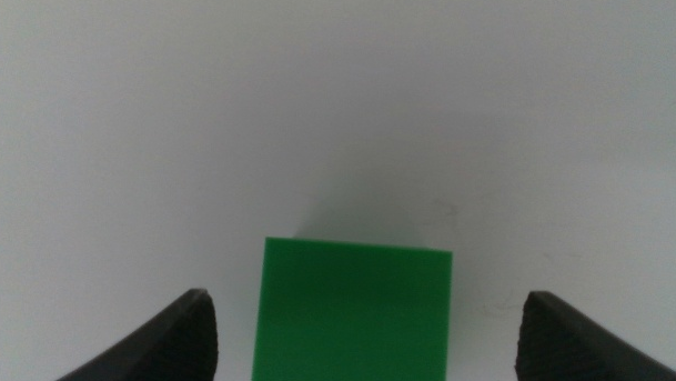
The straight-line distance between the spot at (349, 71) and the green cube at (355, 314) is 86 mm.
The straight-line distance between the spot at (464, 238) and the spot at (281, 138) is 73 mm.
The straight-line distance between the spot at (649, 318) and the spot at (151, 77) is 192 mm.
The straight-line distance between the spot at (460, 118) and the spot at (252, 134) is 74 mm.
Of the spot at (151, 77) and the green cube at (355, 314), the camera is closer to the green cube at (355, 314).
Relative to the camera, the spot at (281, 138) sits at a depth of 178 mm.
